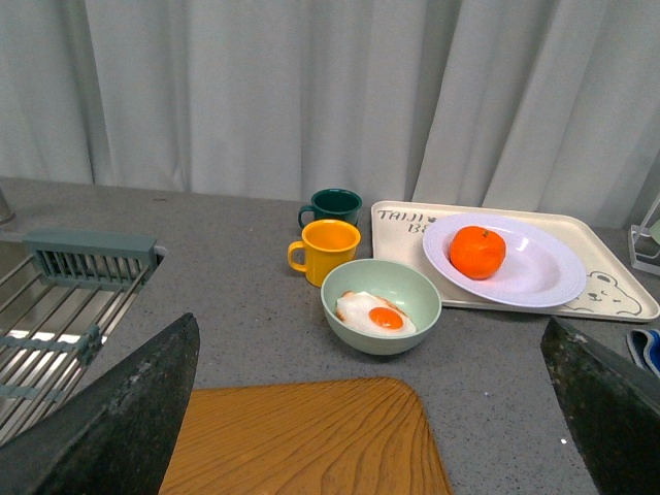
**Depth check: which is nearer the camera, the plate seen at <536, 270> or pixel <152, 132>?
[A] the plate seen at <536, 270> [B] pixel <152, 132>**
A

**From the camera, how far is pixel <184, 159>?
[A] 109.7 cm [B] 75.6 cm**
B

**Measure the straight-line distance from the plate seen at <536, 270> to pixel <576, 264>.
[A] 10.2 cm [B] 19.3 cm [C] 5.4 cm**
C

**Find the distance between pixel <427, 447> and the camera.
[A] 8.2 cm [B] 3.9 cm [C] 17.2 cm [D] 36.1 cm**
D

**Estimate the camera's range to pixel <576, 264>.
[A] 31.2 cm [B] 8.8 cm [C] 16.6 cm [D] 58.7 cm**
D

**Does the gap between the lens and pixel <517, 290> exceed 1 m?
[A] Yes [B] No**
B

